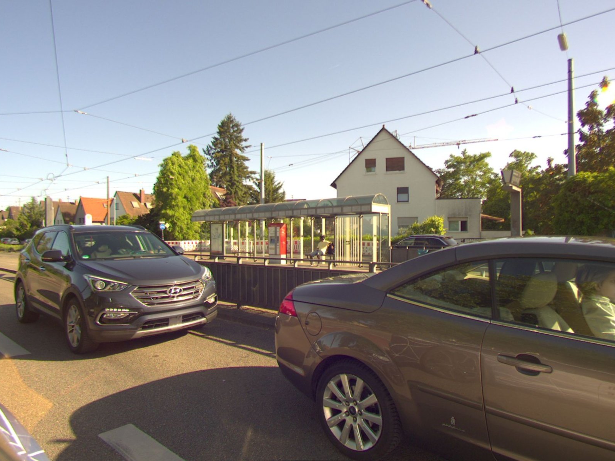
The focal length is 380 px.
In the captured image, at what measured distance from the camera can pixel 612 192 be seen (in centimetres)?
1808

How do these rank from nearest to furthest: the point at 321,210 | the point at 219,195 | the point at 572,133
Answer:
1. the point at 321,210
2. the point at 572,133
3. the point at 219,195

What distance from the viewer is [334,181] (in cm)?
3741

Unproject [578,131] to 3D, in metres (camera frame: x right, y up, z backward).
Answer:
(16.62, 5.89, -23.44)

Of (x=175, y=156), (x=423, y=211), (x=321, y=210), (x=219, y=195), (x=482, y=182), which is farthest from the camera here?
(x=219, y=195)

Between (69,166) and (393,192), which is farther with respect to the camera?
(393,192)

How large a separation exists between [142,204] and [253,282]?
7440 centimetres

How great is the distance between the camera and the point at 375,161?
36.5m

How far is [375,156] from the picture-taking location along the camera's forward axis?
120 feet

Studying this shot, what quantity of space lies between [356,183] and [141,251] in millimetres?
31304

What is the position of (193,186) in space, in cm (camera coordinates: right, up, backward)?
(-1414, 527, -4770)

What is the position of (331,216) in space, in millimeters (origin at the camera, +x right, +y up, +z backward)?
(1100, 621, -17360)

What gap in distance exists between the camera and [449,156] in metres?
56.8

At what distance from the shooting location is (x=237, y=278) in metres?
7.01

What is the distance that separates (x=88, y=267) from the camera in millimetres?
4967

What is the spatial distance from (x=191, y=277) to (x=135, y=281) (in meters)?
0.73

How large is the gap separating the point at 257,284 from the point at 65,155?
1558cm

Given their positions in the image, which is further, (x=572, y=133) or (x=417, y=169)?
(x=417, y=169)

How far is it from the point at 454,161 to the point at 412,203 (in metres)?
25.4

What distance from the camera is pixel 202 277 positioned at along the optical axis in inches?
217

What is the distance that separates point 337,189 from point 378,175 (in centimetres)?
408

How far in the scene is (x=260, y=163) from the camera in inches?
1475

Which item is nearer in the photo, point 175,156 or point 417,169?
point 417,169
